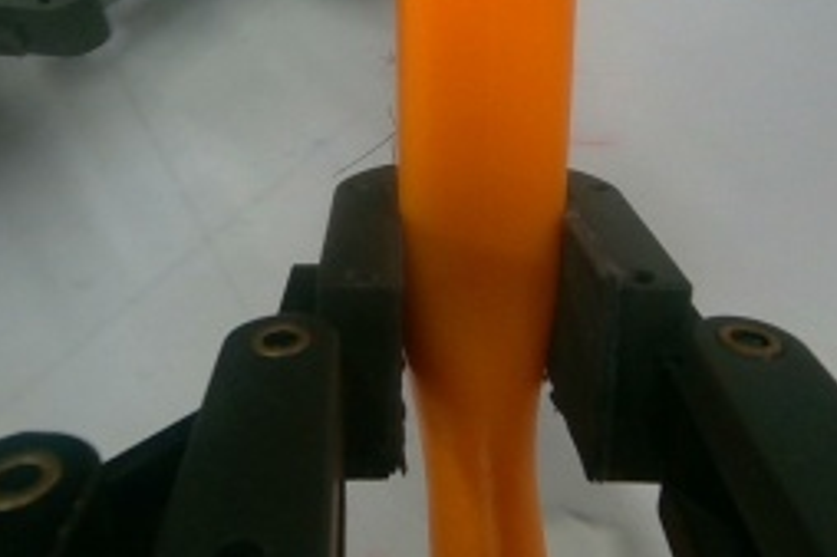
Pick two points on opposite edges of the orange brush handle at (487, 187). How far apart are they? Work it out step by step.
Real span ≈ 2.1 cm
Edge pixels: (397, 187), (565, 187)
Span in the image = 565 - 397 = 168 px
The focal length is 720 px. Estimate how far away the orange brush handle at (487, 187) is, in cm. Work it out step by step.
Distance = focal length × real span / span in the image = 720 × 2.1 / 168 = 9.0 cm
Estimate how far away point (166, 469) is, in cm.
6.7
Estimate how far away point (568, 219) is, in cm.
9.2
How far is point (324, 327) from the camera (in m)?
0.074
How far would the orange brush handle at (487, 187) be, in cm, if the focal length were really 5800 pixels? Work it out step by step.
Distance = focal length × real span / span in the image = 5800 × 2.1 / 168 = 72.5 cm
